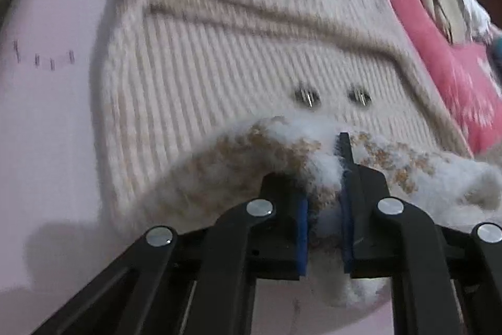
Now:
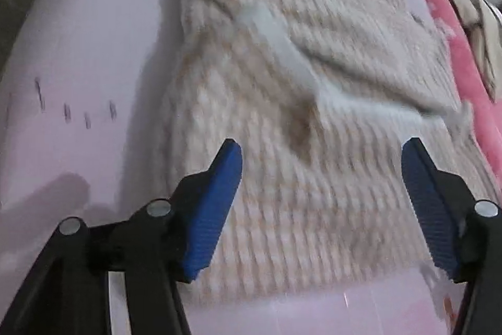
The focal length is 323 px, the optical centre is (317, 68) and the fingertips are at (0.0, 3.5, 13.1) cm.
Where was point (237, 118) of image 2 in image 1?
[168, 49]
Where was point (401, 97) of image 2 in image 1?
[335, 34]
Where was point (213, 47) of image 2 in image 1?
out of view
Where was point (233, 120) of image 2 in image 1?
[164, 50]
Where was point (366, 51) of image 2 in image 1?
out of view
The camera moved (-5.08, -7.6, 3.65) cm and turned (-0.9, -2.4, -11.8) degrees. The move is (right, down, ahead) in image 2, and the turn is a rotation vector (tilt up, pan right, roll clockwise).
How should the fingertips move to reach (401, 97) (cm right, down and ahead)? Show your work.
Same point in image 1: (335, 34)
Lens distortion: small
Corrected for the turn = (335, 34) rotated by (0.9, 2.4, 11.8) degrees = (356, 35)
Parallax in y = 35 − 97 = -62 px
Pixels from centre = 35 − 68 = -33 px
Depth = (focal length × move down − pixels from centre × move ahead) ÷ parallax = (323 × (-7.6) − (-33) × 3.65) ÷ (-62) = (-2454.8 − (-120.45)) ÷ (-62) = -2334.35 ÷ (-62) = 37.7 cm
Right of the camera ≈ 10.0 cm
Down from the camera ≈ 3.5 cm
Offset = (right, down, depth) − fingertips = (10.0, 3.5, 37.7) − (0.0, 3.5, 13.1) = (10.0, 0.0, 24.6) cm
Between the fingers? no
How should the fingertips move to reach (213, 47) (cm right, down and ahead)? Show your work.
Same point in image 1: out of view, so can't triangulate
Depth by eye ≈ 20.1 cm
Right of the camera ≈ -6.7 cm
Down from the camera ≈ -1.4 cm
Offset = (right, down, depth) − fingertips = (-6.7, -1.4, 20.1) − (0.0, 3.5, 13.1) = (-6.7, -4.9, 7.0) cm
Between the fingers? no
